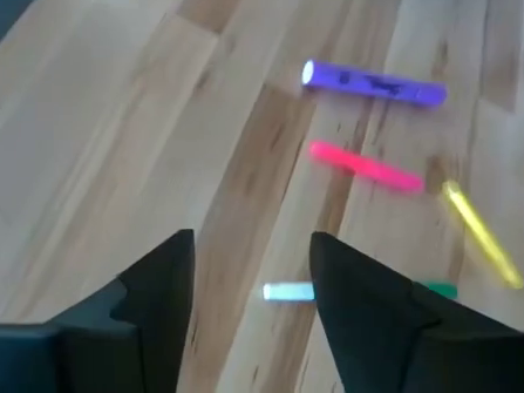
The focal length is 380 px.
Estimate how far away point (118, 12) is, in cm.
27.1
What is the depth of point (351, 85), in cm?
29.4
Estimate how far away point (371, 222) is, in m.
0.266
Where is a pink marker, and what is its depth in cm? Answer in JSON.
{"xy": [331, 154], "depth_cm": 27.2}
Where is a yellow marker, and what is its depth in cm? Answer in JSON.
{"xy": [497, 256], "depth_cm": 27.4}
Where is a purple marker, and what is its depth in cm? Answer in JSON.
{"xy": [325, 75], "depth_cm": 28.7}
